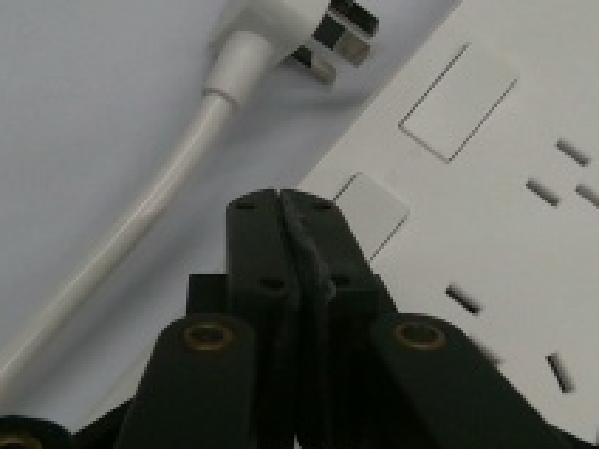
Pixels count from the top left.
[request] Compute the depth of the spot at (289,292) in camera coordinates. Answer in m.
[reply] The depth of the spot at (289,292) is 0.080 m.
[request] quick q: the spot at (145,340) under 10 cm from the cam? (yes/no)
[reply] no
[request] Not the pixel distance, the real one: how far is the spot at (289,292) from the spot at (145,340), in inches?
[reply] The distance separating the spot at (289,292) and the spot at (145,340) is roughly 3.0 in.
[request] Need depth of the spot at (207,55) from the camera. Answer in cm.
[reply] The camera sees the spot at (207,55) at a depth of 16.9 cm.
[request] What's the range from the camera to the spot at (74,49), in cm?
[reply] From the lens, the spot at (74,49) is about 16.4 cm away.
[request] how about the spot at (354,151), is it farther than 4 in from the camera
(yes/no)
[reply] yes
